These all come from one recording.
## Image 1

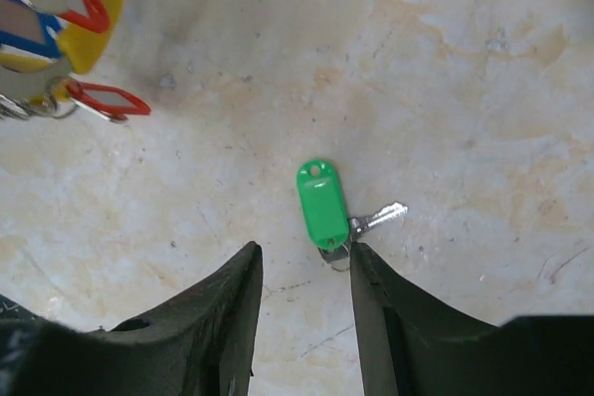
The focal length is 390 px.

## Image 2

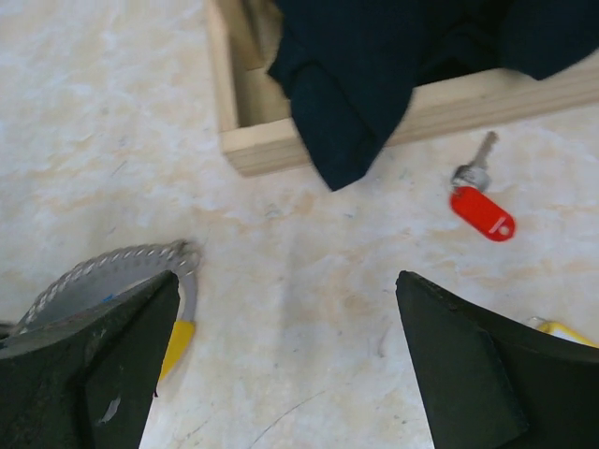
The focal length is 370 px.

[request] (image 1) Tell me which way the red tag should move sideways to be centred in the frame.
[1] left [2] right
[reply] [2] right
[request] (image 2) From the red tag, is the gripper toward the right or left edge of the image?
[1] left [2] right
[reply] [1] left
